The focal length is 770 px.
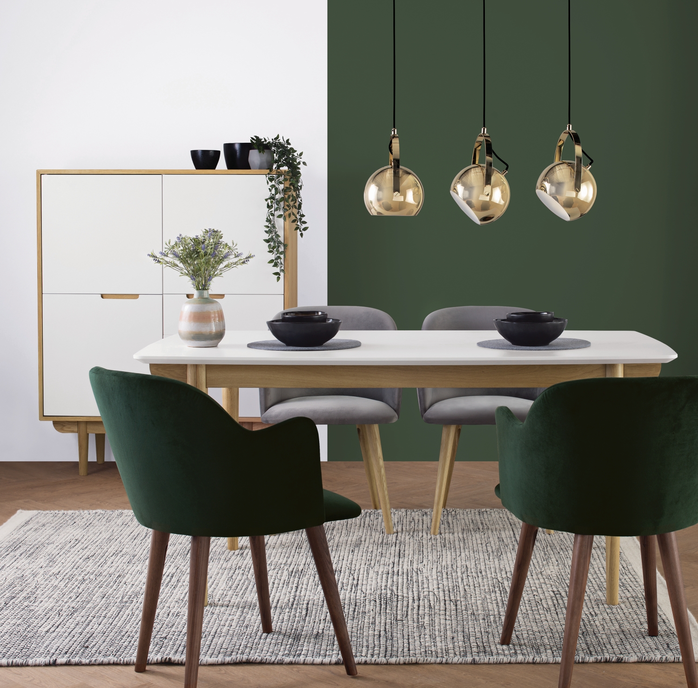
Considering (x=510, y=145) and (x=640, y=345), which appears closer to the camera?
(x=640, y=345)

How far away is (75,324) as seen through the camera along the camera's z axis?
153 inches

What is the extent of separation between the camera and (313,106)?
4.19 meters

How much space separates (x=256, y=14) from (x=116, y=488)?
2.61 metres

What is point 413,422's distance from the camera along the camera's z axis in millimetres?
4301

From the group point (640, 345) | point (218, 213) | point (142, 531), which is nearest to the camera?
point (640, 345)

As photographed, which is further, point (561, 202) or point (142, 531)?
point (142, 531)

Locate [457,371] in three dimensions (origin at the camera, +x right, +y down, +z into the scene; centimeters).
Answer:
(32, 8, 225)

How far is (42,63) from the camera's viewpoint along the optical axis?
416 centimetres

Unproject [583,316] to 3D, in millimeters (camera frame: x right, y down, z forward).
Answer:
(1292, -151, 4227)

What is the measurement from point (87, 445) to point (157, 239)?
1.13 metres

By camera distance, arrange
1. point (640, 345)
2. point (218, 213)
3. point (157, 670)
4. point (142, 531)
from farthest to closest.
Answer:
point (218, 213) > point (142, 531) > point (640, 345) > point (157, 670)

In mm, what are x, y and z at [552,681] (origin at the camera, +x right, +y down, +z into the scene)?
(518, 861, 1955)

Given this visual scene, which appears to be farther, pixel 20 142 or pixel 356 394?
pixel 20 142

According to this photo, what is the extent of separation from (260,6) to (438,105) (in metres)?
1.10

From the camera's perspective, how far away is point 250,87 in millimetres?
4188

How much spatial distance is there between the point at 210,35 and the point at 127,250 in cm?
131

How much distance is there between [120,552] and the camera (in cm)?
283

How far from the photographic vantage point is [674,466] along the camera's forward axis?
1721 millimetres

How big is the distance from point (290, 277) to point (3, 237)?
1632 mm

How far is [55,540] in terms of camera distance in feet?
9.75

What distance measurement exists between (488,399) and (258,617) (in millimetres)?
1315

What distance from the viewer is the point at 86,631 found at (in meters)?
2.21
